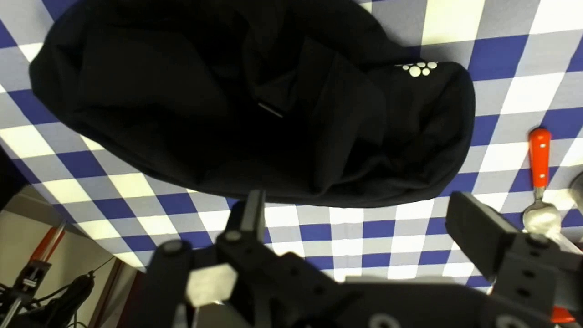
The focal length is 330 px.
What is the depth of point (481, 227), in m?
0.13
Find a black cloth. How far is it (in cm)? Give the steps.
Position in the image: (248, 94)
Edge pixels: (43, 103), (474, 103)
Size in the image = 474 - 43 = 431 px
Actual size ≈ 32.3 cm
Depth = focal length × actual size / size in the image = 330 × 32.3 / 431 = 24.7 cm
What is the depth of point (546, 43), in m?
0.30
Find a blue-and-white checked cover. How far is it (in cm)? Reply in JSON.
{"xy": [513, 39], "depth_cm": 29.3}
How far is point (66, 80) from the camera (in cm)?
21.9
